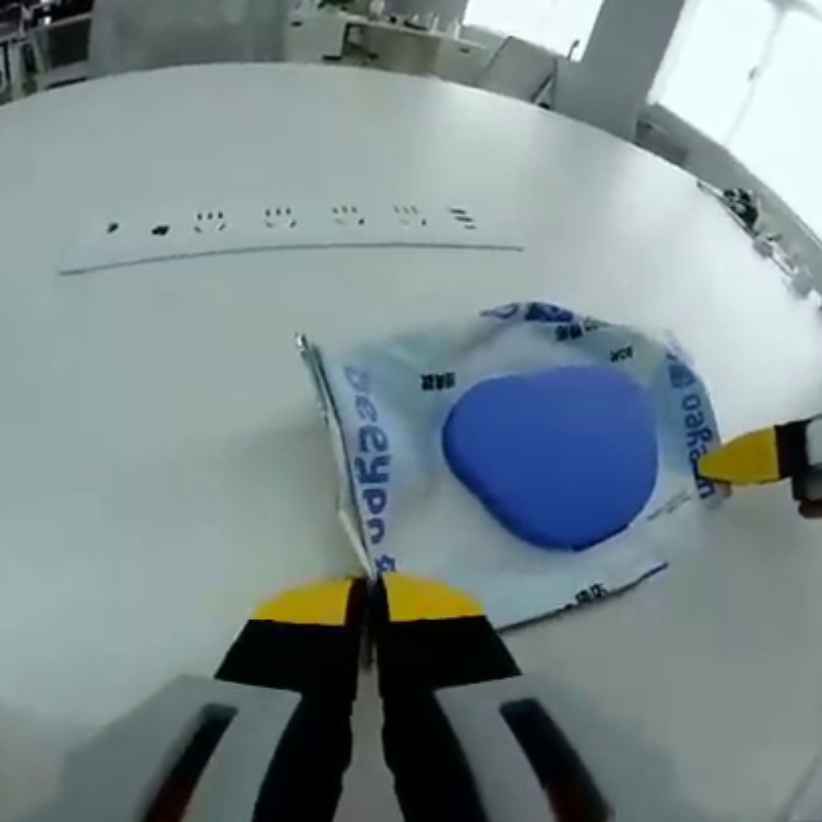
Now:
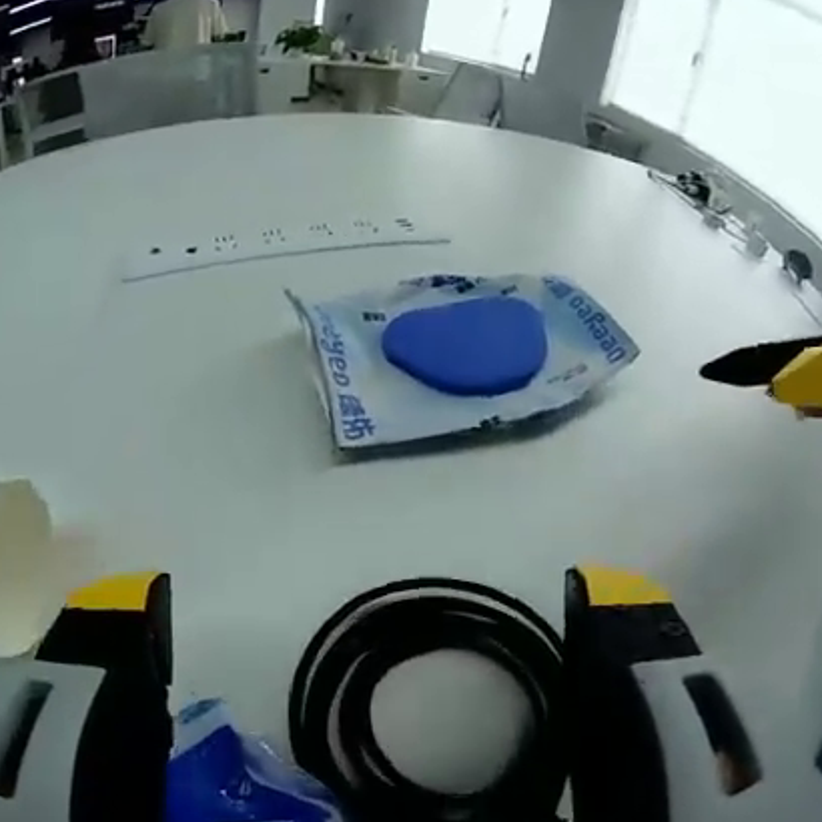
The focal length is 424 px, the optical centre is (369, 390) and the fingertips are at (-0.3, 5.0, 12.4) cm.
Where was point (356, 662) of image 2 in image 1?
out of view
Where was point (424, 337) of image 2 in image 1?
[505, 437]
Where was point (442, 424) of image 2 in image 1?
[525, 600]
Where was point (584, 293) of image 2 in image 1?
[703, 390]
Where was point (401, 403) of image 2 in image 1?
[465, 566]
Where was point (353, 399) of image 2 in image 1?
[391, 564]
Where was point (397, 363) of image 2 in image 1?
[464, 478]
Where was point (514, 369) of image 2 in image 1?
[625, 503]
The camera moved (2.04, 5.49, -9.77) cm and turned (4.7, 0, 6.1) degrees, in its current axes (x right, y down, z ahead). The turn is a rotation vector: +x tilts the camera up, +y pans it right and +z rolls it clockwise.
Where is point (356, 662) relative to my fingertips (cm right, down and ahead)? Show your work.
Same point in image 1: out of view, so can't triangulate
Estimated depth ≈ 13.4 cm
Right of the camera ≈ -0.5 cm
Down from the camera ≈ 10.1 cm
Offset = (right, down, depth) − fingertips = (-0.5, 10.1, 13.4) − (-0.3, 5.0, 12.4) = (-0.2, 5.1, 1.0) cm
Would the fingertips close on that exact spot? no
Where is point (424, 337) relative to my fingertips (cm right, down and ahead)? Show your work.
Same point in image 1: (505, 437)
Lens distortion: small
Corrected for the turn = (505, 437) rotated by (-4.7, 0, -6.1) degrees = (513, 458)
Shift in y = 458 − 337 = 121 px
Pixels from centre = 458 − 390 = 68 px
Depth = (focal length × move down − pixels from centre × move ahead) ÷ shift = (424 × 5.49 − 68 × (-9.77)) ÷ 121 = (2327.76 − (-664.36)) ÷ 121 = 2992.12 ÷ 121 = 24.7 cm
Right of the camera = (x − centre x) × depth ÷ focal length = (424 − 369) × 24.7 ÷ 424 = 3.2 cm
Down from the camera = (y − centre y) × depth ÷ focal length = (337 − 390) × 24.7 ÷ 424 = -3.1 cm
Offset = (right, down, depth) − fingertips = (3.2, -3.1, 24.7) − (-0.3, 5.0, 12.4) = (3.5, -8.1, 12.3) cm
Would the fingertips close on that exact spot? no
